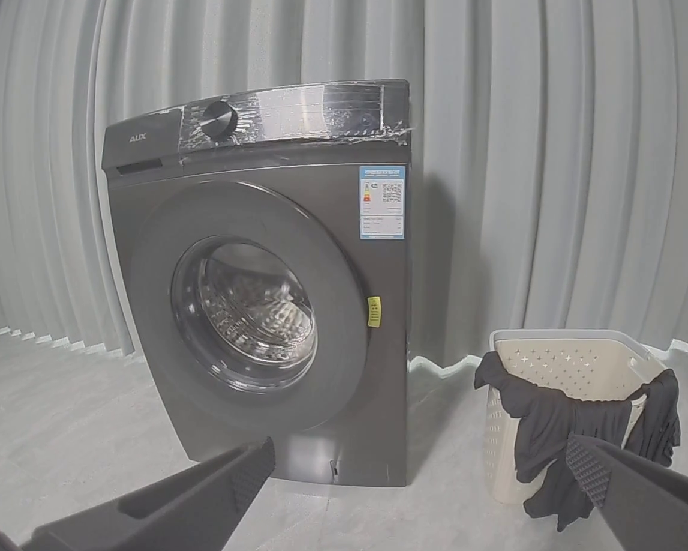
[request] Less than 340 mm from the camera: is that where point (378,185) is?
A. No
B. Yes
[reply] A. No
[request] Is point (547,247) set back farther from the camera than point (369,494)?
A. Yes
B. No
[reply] A. Yes
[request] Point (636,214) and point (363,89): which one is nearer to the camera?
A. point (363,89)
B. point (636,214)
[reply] A. point (363,89)
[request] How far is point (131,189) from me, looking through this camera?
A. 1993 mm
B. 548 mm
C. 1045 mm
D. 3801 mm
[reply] B. 548 mm
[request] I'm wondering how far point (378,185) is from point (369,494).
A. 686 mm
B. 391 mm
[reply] A. 686 mm
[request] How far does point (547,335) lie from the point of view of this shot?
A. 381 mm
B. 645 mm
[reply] B. 645 mm
